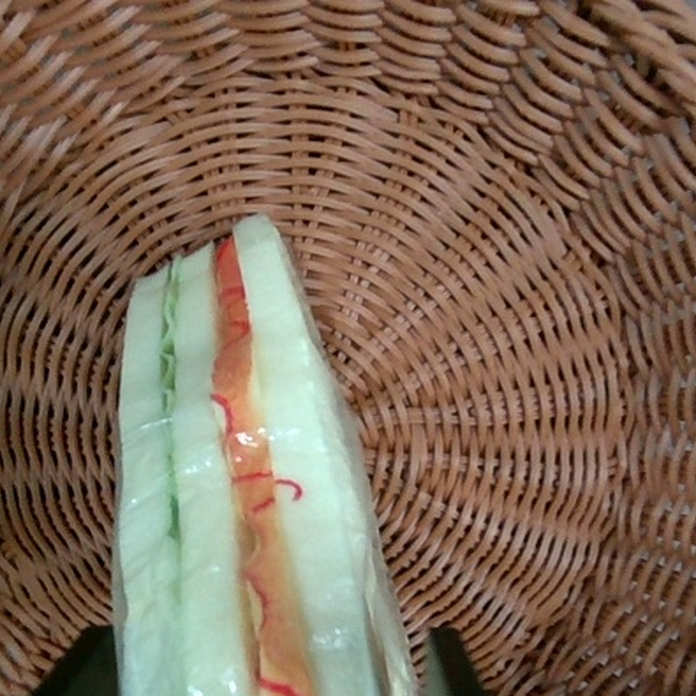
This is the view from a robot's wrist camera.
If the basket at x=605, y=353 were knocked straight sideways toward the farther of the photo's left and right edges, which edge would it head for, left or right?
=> left
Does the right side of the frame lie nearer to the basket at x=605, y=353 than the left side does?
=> yes
